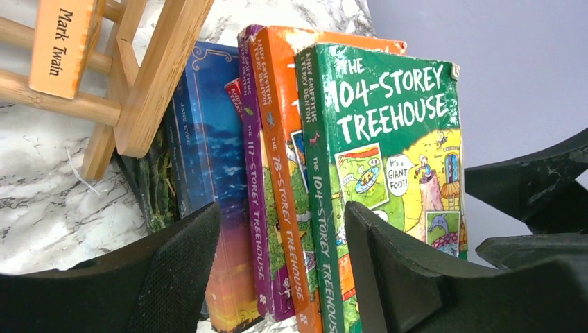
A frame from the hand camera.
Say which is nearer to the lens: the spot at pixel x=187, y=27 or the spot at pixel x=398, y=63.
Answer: The spot at pixel x=187, y=27.
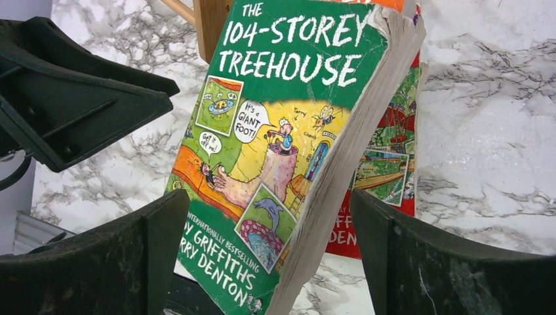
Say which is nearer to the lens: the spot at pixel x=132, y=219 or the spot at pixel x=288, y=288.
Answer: The spot at pixel x=132, y=219.
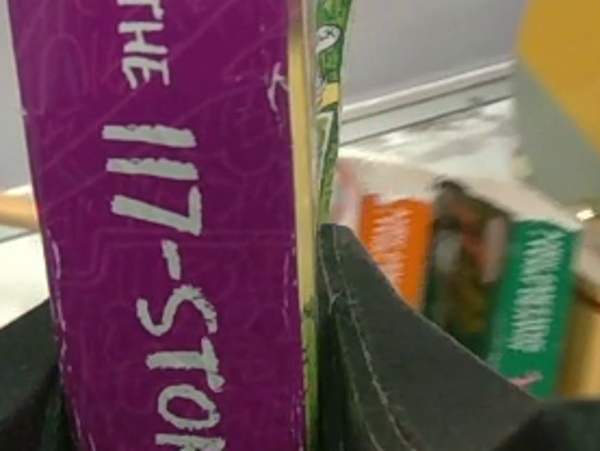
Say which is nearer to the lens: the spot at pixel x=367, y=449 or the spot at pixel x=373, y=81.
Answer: The spot at pixel x=367, y=449.
